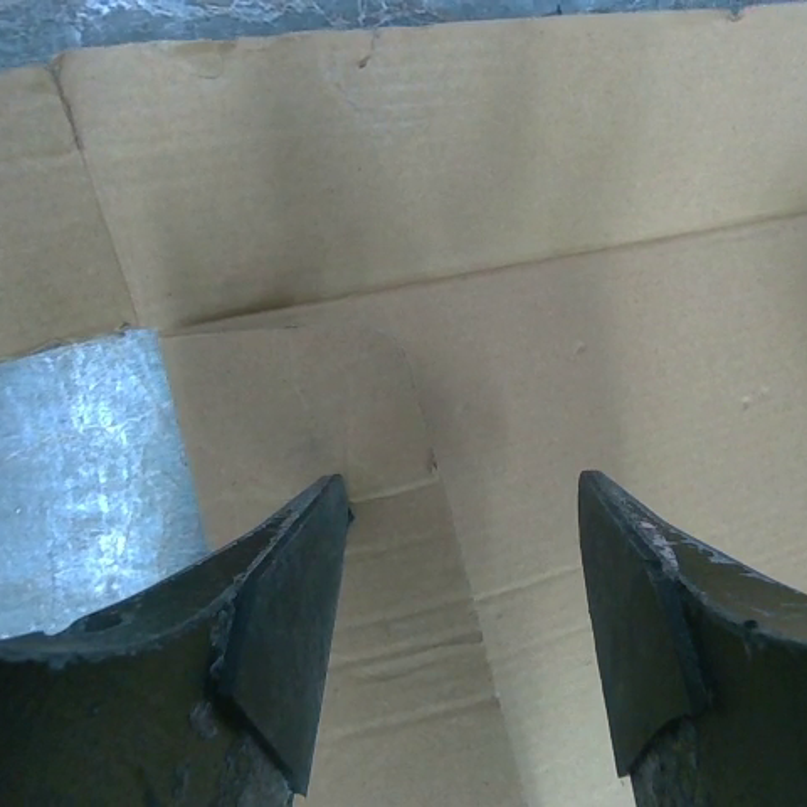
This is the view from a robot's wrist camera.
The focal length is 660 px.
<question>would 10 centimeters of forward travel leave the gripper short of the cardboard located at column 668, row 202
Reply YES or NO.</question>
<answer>NO</answer>
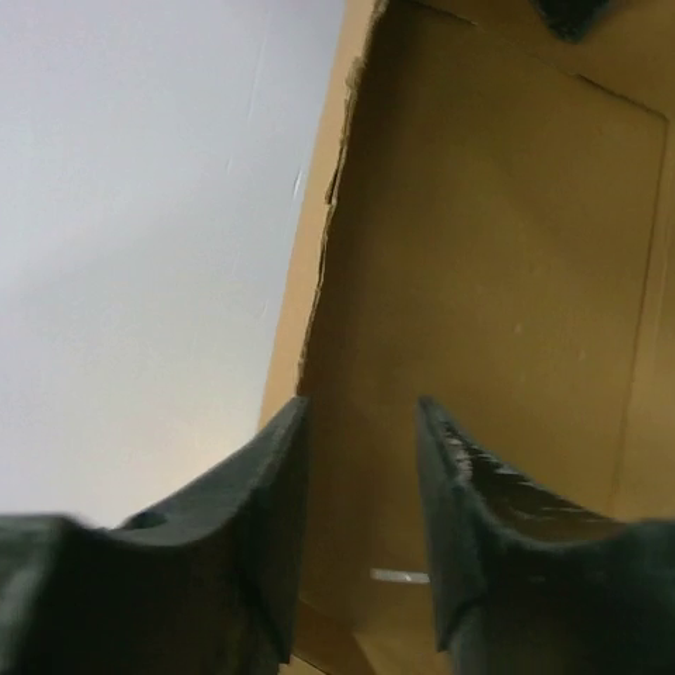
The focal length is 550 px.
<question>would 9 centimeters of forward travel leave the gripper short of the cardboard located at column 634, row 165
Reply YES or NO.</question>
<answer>YES</answer>
